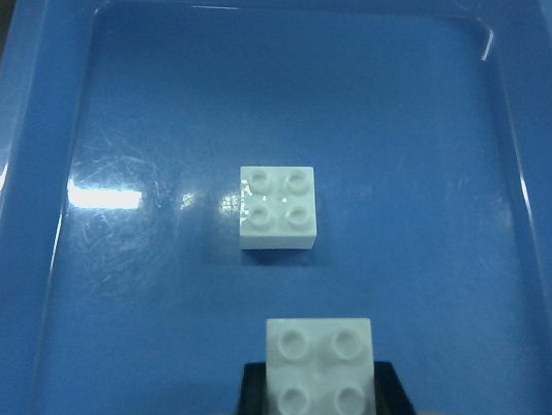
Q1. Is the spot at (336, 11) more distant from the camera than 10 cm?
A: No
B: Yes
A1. B

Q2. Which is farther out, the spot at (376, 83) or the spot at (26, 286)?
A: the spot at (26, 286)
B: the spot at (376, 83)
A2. B

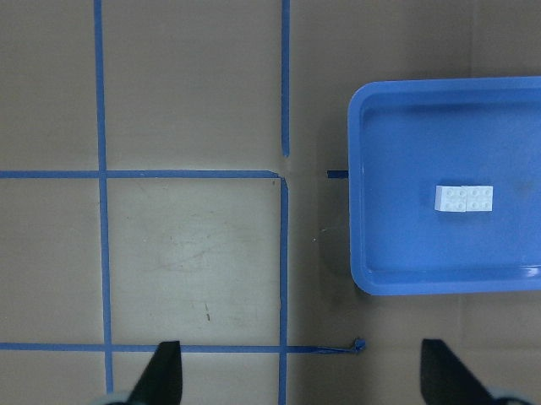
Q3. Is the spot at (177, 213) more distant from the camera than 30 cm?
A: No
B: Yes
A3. B

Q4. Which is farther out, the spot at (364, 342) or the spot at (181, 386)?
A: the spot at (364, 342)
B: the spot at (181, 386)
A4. A

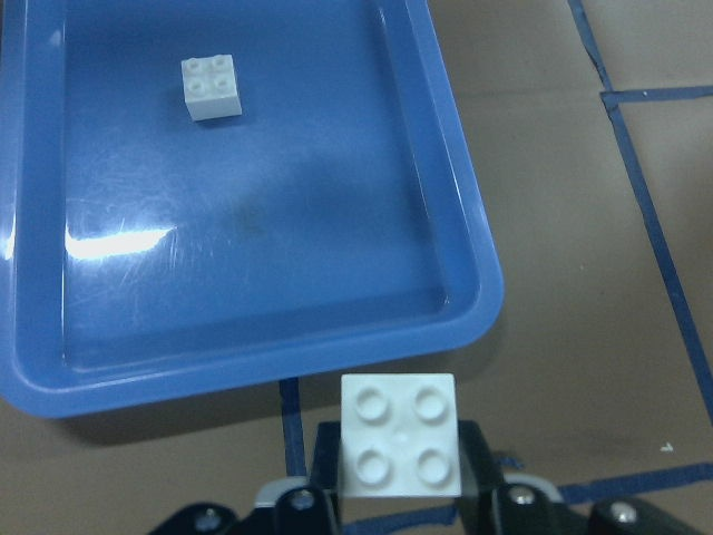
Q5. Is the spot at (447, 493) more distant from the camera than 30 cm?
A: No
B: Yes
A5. A

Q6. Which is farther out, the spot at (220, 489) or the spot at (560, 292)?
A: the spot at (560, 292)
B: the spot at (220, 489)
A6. A

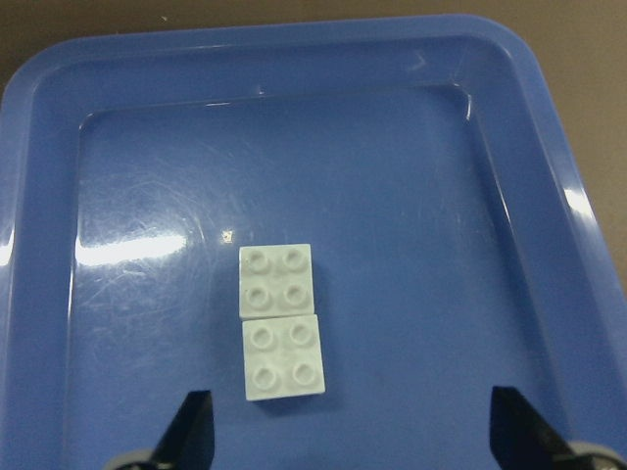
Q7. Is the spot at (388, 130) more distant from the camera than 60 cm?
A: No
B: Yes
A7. A

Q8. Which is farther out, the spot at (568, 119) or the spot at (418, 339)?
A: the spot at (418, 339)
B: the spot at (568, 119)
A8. B

